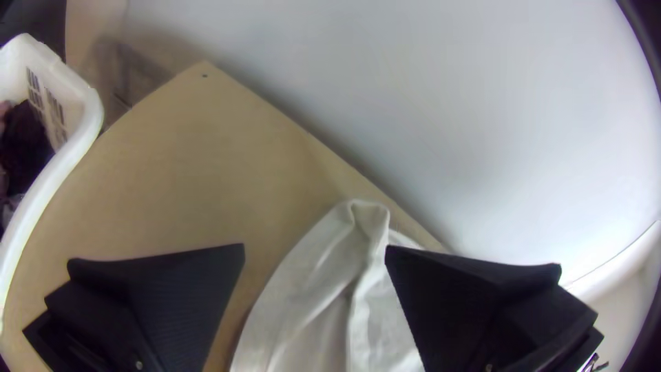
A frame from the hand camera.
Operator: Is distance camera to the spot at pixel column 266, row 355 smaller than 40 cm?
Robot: Yes.
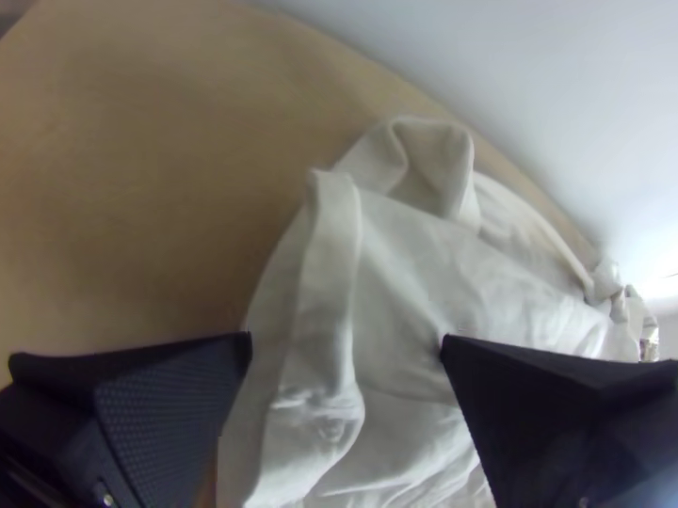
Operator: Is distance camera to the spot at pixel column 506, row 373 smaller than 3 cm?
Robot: No.
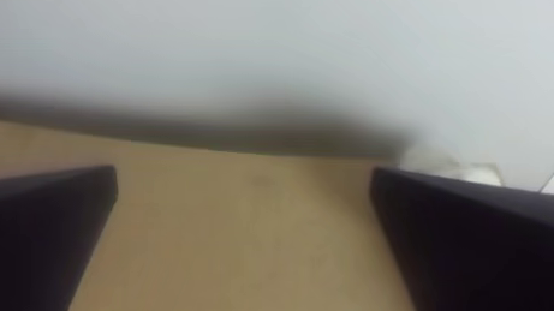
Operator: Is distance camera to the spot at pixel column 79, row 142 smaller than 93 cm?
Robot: Yes.
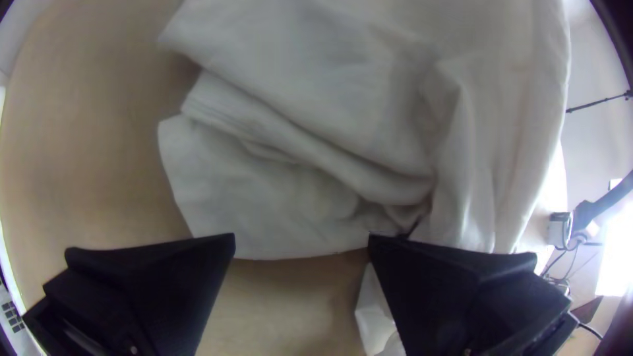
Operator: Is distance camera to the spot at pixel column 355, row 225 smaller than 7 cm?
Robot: No.
